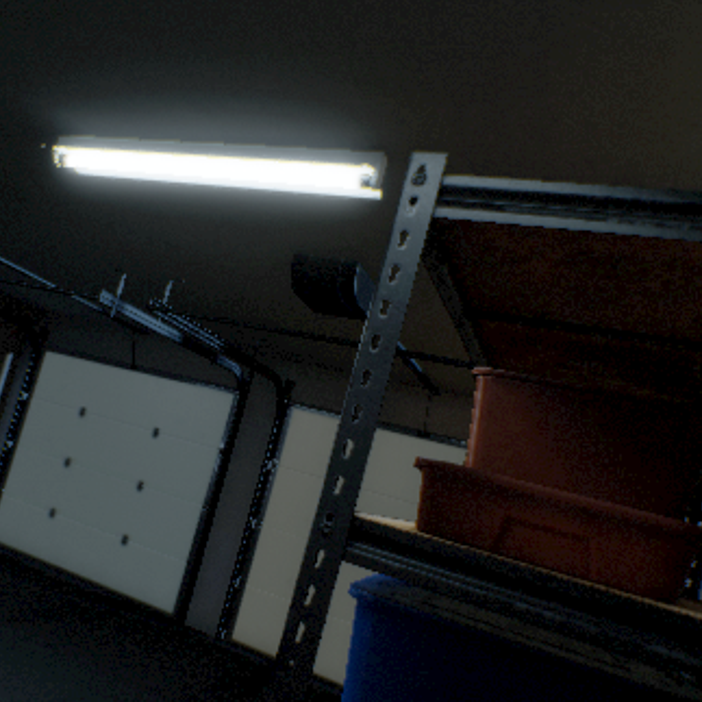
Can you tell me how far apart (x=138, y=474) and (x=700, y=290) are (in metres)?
5.82

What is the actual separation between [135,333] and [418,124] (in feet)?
17.6

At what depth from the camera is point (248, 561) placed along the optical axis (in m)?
5.75

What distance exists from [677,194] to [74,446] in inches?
257

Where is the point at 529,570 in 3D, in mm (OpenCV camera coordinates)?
(199, 256, 827)

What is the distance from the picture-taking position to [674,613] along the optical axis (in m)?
0.78

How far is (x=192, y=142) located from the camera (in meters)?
2.24

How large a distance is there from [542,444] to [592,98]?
744 millimetres

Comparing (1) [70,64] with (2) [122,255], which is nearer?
(1) [70,64]

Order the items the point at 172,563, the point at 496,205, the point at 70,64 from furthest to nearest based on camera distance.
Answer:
1. the point at 172,563
2. the point at 70,64
3. the point at 496,205

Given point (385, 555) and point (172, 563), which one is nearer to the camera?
point (385, 555)

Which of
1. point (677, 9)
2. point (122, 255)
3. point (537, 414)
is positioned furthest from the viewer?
point (122, 255)

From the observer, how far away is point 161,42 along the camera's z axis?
1.73 metres

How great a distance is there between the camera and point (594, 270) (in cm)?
118

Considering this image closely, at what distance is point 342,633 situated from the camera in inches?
213

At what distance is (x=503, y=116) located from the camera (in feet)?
5.74

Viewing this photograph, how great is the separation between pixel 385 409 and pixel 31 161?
367 cm

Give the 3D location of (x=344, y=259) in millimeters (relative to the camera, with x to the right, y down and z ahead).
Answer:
(-49, -379, 3028)

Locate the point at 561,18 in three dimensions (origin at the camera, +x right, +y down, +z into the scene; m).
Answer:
(0.37, -0.60, 1.40)

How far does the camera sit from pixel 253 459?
601 cm

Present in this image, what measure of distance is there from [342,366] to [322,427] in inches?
22.5

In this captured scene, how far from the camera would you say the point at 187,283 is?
13.7 ft

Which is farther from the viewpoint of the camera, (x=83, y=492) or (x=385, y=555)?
(x=83, y=492)
